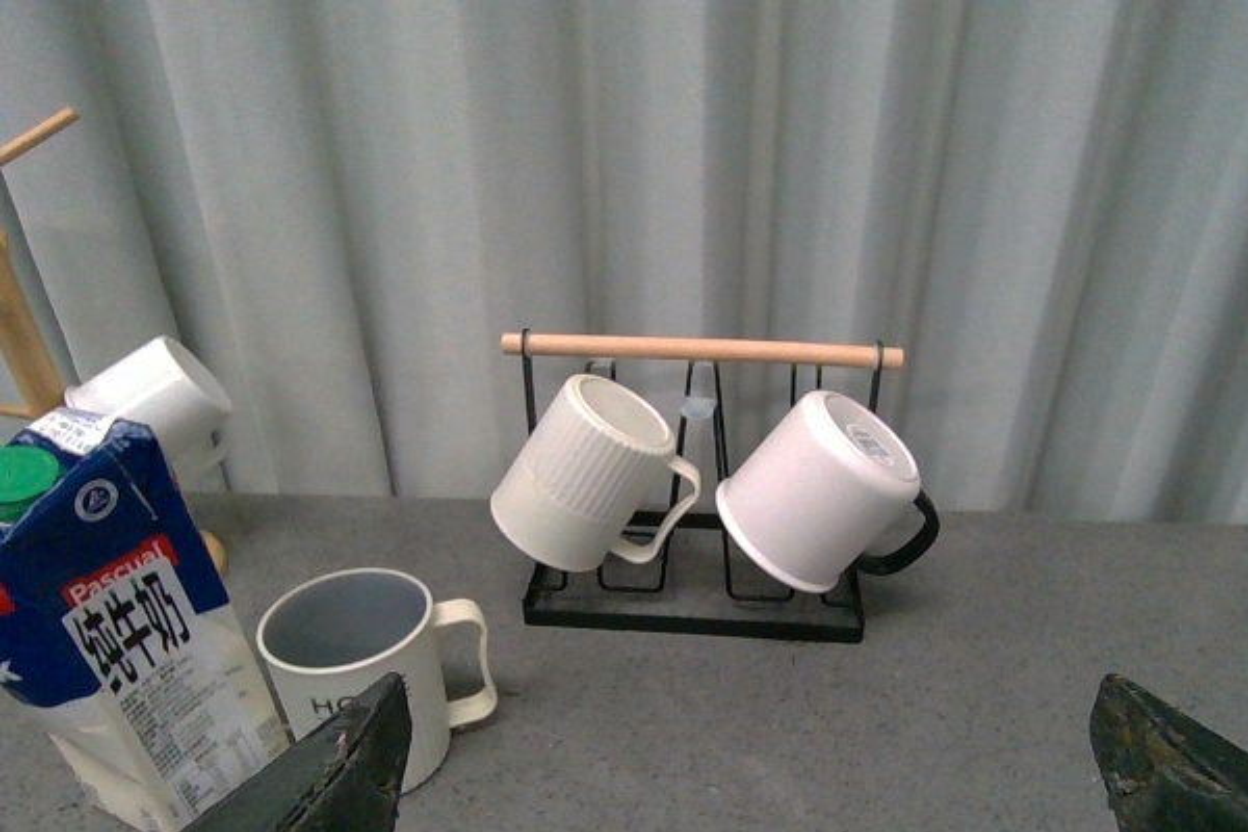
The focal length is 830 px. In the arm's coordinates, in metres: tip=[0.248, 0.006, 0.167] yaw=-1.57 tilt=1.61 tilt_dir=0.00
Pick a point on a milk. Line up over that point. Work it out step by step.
Milk: pixel (132, 635)
Spot straight below the gripper: below the image
Gap right in the image ≈ -0.222 m
Gap up in the image ≈ 0.184 m
Image right, in the arm's axes = (cos(yaw), sin(yaw)) = (cos(-1.57), sin(-1.57)) = (0.001, -1.000)
Image up, in the arm's axes = (-sin(yaw), cos(yaw)) = (1.000, 0.001)
Move = gap right × image right + gap up × image up = -0.222 × (0.001, -1.000) + 0.184 × (1.000, 0.001) = (0.184, 0.222) m
Goal = tip + move = (0.248, 0.006) + (0.184, 0.222) = (0.432, 0.228) m
Distance to move = √(0.184² + 0.222²) = 0.288 m
Lined up before moving (within 0.02 m)? 0.288 ≥ 0.02, so no
